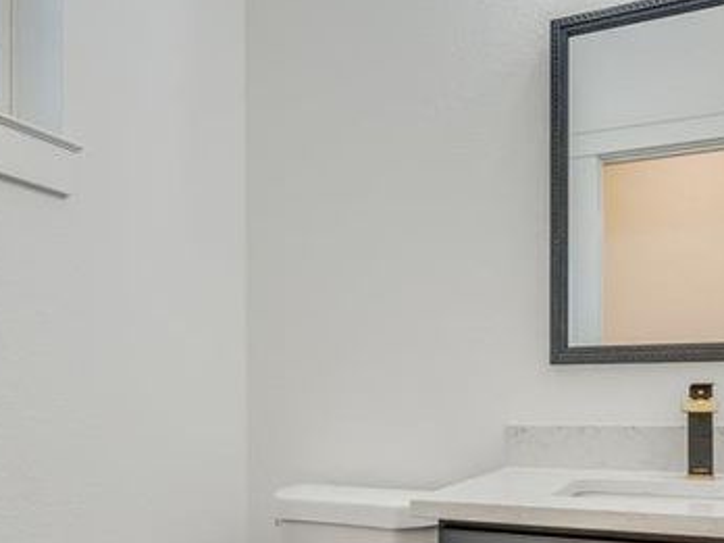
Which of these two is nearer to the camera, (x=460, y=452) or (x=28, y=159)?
(x=28, y=159)

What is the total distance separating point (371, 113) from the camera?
79.6 inches

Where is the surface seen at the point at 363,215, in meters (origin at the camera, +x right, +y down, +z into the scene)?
(0.00, -0.13, 1.99)

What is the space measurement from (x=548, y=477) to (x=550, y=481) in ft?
0.18

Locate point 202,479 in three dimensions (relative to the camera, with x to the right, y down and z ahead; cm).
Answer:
(-41, 55, 184)

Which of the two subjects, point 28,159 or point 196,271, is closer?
point 28,159

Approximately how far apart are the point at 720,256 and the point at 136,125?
4.38 feet

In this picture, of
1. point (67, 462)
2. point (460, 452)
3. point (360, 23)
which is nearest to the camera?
point (67, 462)

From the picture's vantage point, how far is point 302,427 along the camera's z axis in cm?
196

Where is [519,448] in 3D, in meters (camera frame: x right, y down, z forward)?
(0.37, 0.42, 1.67)

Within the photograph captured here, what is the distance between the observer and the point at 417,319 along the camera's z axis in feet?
6.16

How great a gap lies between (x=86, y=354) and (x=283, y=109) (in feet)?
3.04

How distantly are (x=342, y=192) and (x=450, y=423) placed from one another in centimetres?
68

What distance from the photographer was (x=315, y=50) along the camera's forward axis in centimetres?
213

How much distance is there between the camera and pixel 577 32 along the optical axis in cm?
181

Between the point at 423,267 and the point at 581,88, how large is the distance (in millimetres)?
546

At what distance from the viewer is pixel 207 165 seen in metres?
2.02

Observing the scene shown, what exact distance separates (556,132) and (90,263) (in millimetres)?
1085

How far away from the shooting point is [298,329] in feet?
6.62

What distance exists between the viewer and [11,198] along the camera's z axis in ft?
4.76

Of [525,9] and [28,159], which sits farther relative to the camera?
[525,9]

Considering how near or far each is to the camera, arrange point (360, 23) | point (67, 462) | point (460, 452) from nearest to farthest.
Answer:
point (67, 462) → point (460, 452) → point (360, 23)

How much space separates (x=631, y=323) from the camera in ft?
5.39
